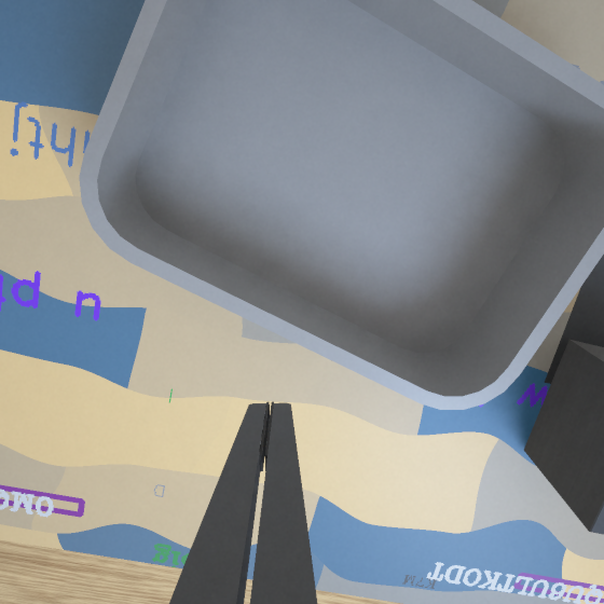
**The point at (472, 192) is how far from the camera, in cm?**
Estimated at 25.8 centimetres.

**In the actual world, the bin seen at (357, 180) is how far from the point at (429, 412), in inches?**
About 5.5 inches, straight-line.

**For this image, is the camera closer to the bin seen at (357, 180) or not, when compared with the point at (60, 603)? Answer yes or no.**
yes

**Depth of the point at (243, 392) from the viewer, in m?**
Depth: 0.289 metres.

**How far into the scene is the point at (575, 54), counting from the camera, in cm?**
Its depth is about 24.5 centimetres.

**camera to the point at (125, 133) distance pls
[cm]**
Somewhere near 21.1 centimetres.

